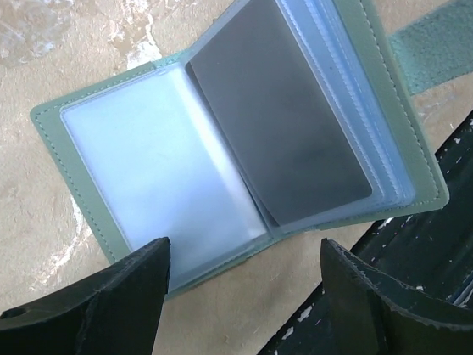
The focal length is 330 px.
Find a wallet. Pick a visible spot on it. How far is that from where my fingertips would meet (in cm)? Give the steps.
Where the fingertips would meet: pixel (243, 247), depth ~ 14.8 cm
Wallet: pixel (270, 132), depth ~ 13.7 cm
Ahead = object depth - fingertip depth = 13.7 - 14.8 = -1.1 cm
Right of the fingertips ~ 1.2 cm
Down from the fingertips ~ -4.9 cm
Straight-line distance = sqrt(ahead**2 + right**2 + down**2) = sqrt((-1.1)**2 + 1.2**2 + (-4.9)**2) = 5.2 cm
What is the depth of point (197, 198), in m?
0.160
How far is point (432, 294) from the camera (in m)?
0.181
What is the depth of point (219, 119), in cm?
15.3
